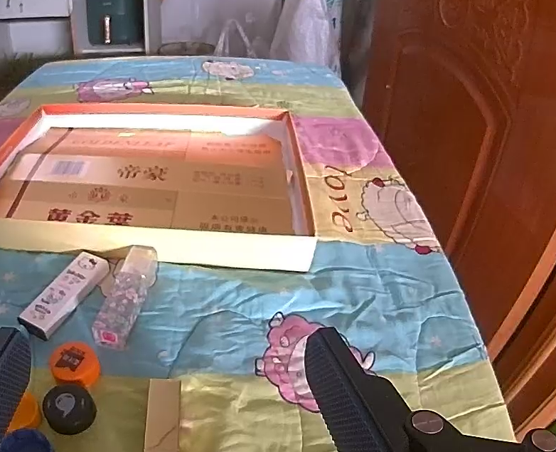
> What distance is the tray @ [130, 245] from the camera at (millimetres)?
Approx. 311 millimetres
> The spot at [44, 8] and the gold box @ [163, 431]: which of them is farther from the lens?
The spot at [44, 8]
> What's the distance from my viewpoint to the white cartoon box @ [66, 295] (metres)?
Approx. 0.272 metres
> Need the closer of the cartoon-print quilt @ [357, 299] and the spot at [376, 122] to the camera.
The cartoon-print quilt @ [357, 299]
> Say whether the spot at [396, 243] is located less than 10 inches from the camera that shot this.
No
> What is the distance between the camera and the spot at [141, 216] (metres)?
Approx. 0.362 metres
